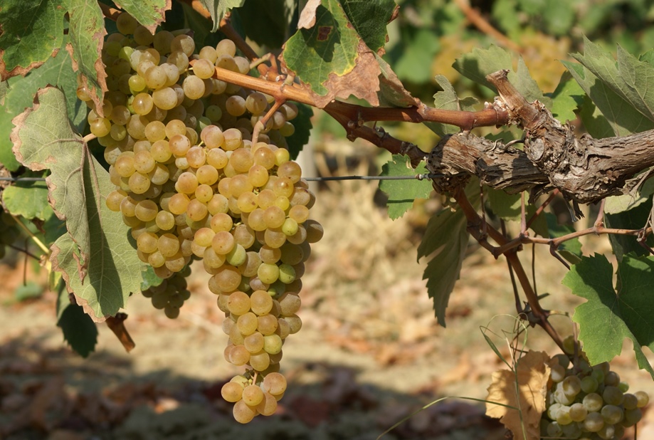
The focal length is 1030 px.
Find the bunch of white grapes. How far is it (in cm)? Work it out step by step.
Position in the image: (208, 192)
Edges: (129, 16), (282, 391)
Size in pixels = √((282 - 129)² + (391 - 16)²) = 405 px
True size ≈ 26.2 cm
Distance from the camera = focal length × true size / size in pixels = 1030 × 26.2 / 405 = 66.6 cm
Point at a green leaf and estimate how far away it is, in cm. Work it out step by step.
Position in the image: (82, 208)
Edges: (37, 95), (116, 311)
Size in pixels = √((116 - 37)² + (311 - 95)²) = 230 px
True size ≈ 15.4 cm
Distance from the camera = focal length × true size / size in pixels = 1030 × 15.4 / 230 = 69.0 cm
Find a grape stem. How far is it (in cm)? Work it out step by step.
Position in the image: (365, 113)
Edges: (190, 62), (504, 124)
Size in pixels = √((504 - 190)² + (124 - 62)²) = 320 px
True size ≈ 21.8 cm
Distance from the camera = focal length × true size / size in pixels = 1030 × 21.8 / 320 = 70.2 cm
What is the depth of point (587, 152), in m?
0.649
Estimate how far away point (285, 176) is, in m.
0.642
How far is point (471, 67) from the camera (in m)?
0.771
